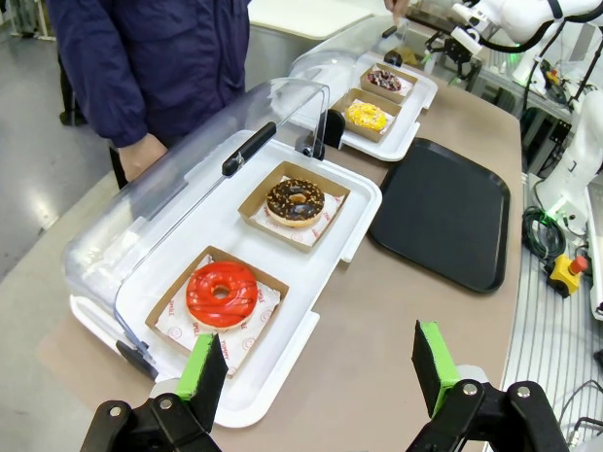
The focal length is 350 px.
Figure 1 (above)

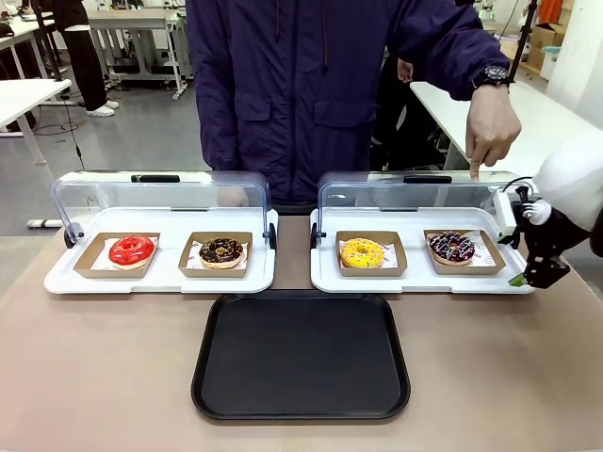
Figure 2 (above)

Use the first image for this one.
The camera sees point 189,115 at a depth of 0.62 meters.
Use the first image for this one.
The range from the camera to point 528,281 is 0.71 meters.
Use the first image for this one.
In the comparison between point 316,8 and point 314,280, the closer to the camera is point 314,280.
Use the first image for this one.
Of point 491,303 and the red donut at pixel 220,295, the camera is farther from point 491,303.
